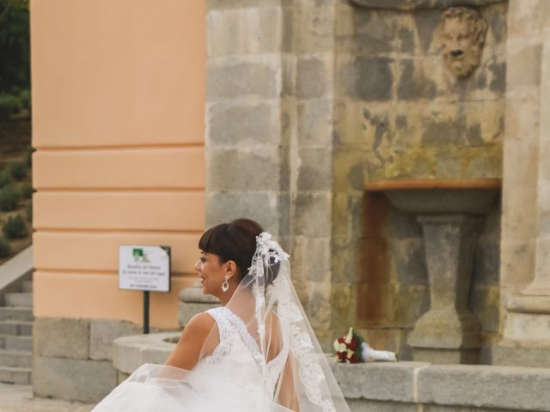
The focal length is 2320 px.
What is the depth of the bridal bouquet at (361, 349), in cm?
1437.2
